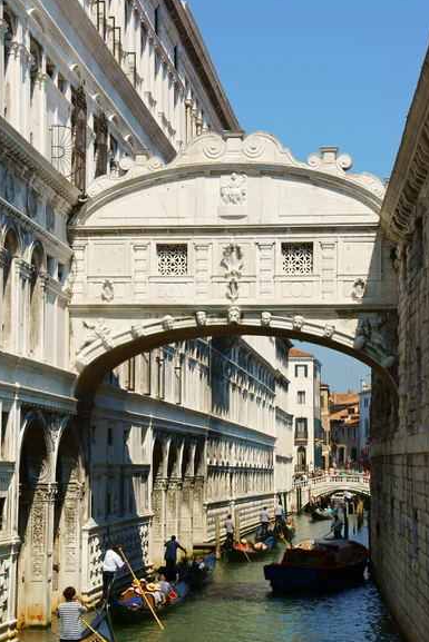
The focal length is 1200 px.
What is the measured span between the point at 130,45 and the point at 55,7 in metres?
7.14

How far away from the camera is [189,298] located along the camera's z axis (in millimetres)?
21298

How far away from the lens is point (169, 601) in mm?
22835

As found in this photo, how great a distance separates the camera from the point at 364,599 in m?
26.4

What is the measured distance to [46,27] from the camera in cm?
2061

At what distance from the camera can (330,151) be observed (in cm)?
2128

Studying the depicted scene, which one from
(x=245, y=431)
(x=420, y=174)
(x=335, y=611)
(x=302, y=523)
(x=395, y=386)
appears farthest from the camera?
(x=302, y=523)

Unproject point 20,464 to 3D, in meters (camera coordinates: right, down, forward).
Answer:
(-3.32, 2.46, 20.45)

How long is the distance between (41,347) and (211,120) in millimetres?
24979

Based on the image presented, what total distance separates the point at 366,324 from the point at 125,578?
29.4 feet

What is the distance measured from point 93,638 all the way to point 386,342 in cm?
748

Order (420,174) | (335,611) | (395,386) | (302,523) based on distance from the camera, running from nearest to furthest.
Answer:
(420,174)
(395,386)
(335,611)
(302,523)

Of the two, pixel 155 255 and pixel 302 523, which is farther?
pixel 302 523

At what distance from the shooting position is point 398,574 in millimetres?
20115

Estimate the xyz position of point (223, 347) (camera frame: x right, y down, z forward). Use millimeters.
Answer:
(316, 948, 42403)

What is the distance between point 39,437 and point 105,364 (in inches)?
104

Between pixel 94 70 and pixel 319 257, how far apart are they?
6.54 metres

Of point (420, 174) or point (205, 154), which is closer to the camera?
point (420, 174)

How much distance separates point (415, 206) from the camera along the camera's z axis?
17.5 metres

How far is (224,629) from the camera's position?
21727mm

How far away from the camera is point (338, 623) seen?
22856 mm

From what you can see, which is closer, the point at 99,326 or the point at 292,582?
the point at 99,326

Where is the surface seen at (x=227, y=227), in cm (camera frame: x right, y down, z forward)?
(24, -166, 2127)
